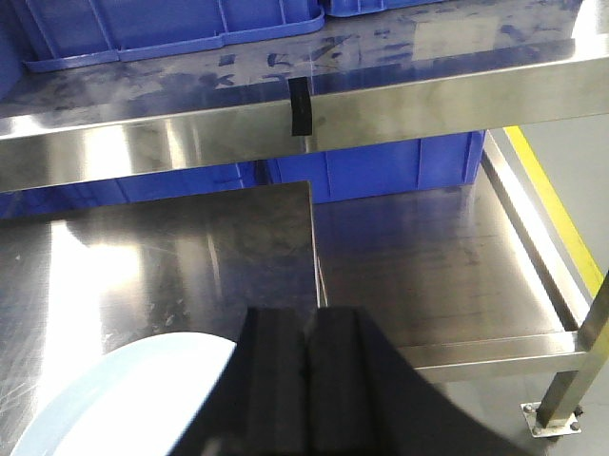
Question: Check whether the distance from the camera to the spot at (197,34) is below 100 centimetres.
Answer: Yep

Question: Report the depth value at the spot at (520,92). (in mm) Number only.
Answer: 408

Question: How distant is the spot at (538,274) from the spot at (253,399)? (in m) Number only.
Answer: 0.905

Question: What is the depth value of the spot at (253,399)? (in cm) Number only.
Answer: 7.9

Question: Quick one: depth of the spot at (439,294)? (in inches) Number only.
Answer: 34.3

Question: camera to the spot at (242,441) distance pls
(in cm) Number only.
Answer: 6.9

